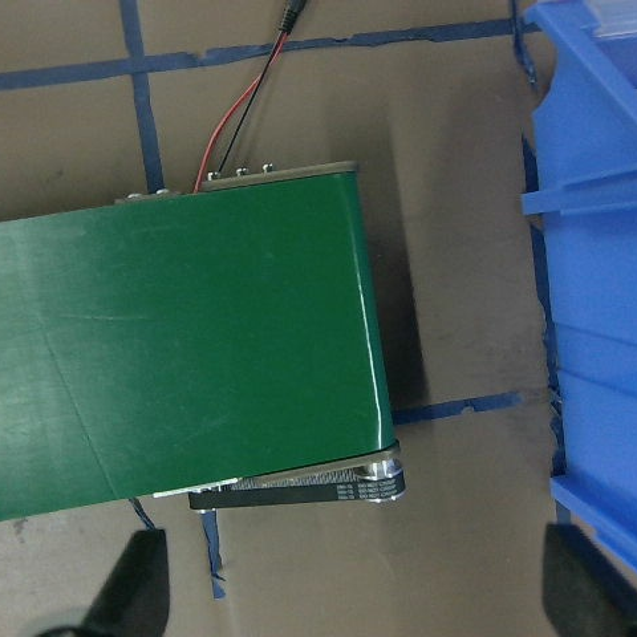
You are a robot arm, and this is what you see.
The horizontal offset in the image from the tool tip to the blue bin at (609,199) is 13.4 centimetres right.
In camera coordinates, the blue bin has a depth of 29.6 centimetres.
